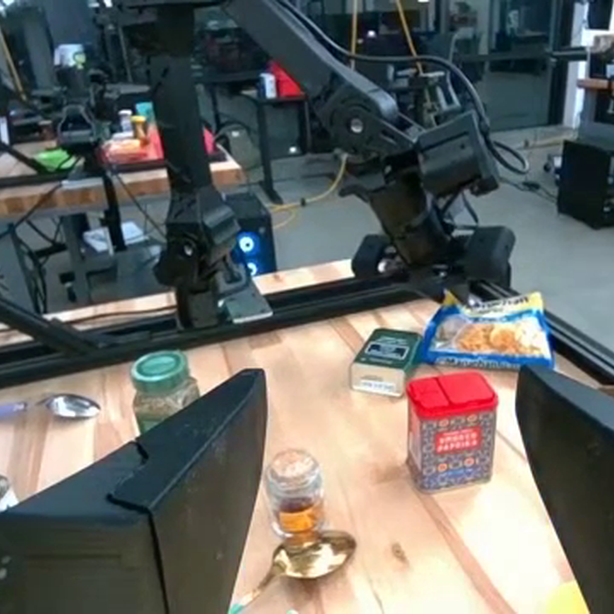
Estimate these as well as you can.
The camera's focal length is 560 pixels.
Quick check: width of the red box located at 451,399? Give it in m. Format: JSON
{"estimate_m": 0.067}
